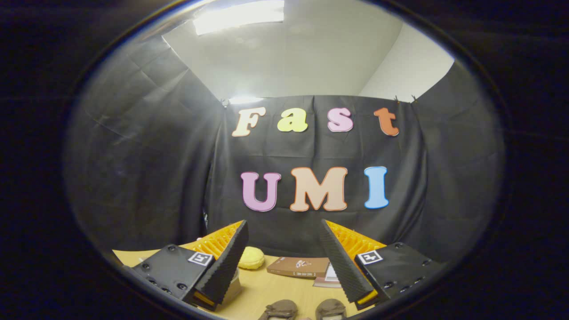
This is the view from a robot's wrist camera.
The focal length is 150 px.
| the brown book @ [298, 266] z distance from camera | 51.2 cm. |
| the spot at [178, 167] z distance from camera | 76.6 cm. |
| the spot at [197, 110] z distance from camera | 92.0 cm. |
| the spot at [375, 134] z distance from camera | 92.6 cm. |
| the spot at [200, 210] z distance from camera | 93.0 cm. |
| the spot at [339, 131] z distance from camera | 100.3 cm. |
